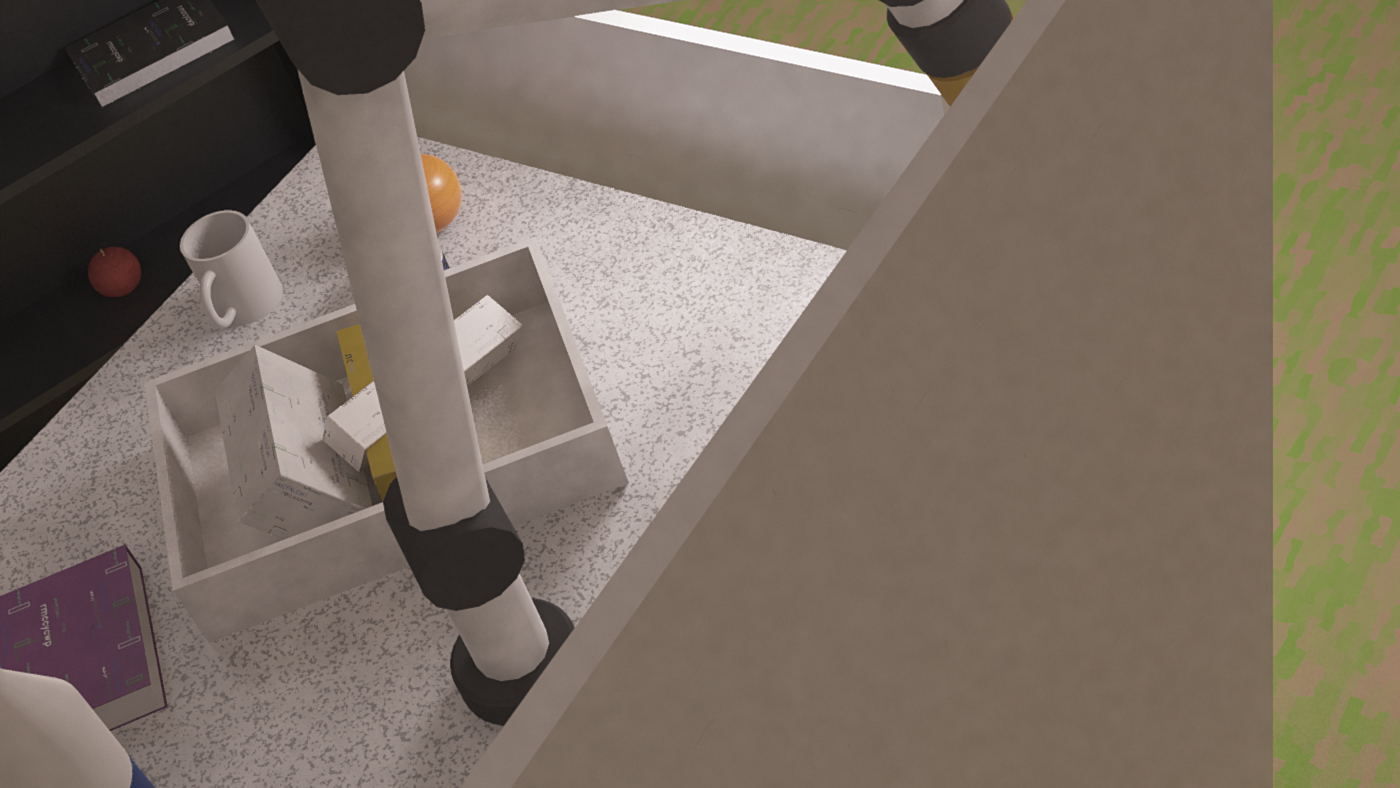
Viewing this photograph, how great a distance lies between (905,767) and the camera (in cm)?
114.7

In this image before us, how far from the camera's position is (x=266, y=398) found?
1.658m

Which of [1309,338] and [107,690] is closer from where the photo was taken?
[107,690]

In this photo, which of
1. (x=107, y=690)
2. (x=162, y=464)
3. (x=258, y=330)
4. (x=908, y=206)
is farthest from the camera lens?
(x=258, y=330)

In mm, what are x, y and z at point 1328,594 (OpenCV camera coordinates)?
(742, 237, 2291)

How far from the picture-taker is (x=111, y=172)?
2650 millimetres

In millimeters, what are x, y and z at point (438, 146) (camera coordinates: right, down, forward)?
(-274, -259, 2034)

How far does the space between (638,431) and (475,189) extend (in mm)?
404

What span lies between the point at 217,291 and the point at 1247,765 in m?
1.129

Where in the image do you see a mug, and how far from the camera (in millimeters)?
(230,269), 1857 millimeters

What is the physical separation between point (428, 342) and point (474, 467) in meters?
0.130

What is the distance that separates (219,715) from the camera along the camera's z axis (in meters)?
1.587

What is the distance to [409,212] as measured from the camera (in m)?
1.189

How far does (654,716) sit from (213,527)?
956mm

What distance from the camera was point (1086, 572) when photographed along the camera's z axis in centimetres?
134.1

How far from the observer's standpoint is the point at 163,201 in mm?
2722

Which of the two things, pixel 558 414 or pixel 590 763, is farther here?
pixel 558 414

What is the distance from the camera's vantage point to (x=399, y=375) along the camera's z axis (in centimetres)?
127.0
